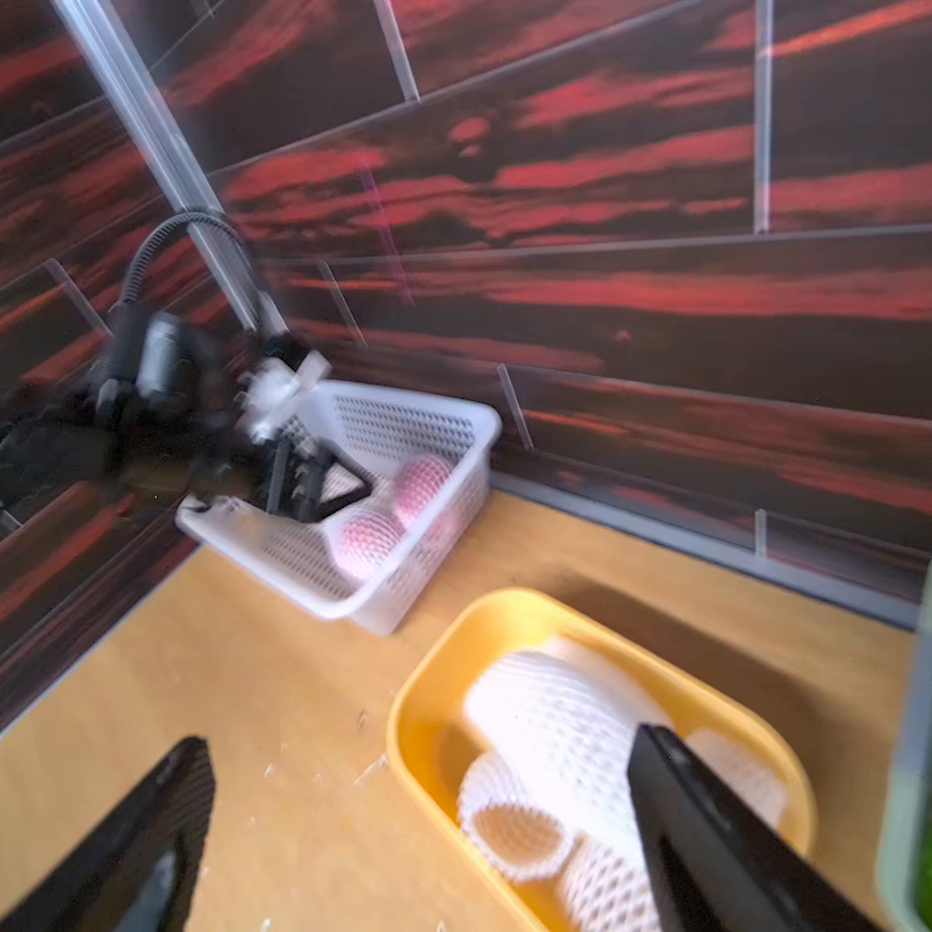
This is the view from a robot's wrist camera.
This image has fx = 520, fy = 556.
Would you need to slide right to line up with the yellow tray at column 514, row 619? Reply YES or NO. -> YES
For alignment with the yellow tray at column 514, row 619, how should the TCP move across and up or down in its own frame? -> right 83 mm / down 219 mm
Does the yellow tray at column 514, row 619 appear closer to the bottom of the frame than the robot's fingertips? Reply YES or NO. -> NO
